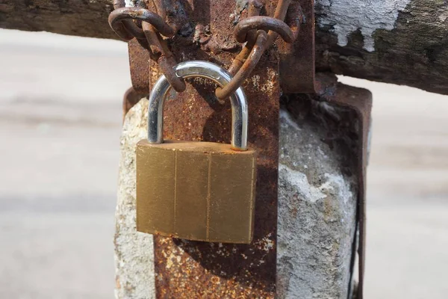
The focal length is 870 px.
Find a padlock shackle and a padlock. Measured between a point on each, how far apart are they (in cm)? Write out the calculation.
Padlock shackle: at (202, 73), depth ≈ 38.1 cm
Padlock: at (197, 173), depth ≈ 39.0 cm
Difference in the image plane ≈ 4.4 cm
Depth difference = 39.0 − 38.1 = 0.9 cm
Straight-line distance = √(difference in the image plane² + depth difference²) = √(4.4² + 0.9²) = 4.5 cm
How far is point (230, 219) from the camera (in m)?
0.391
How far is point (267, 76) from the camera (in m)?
0.395
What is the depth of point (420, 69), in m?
0.405
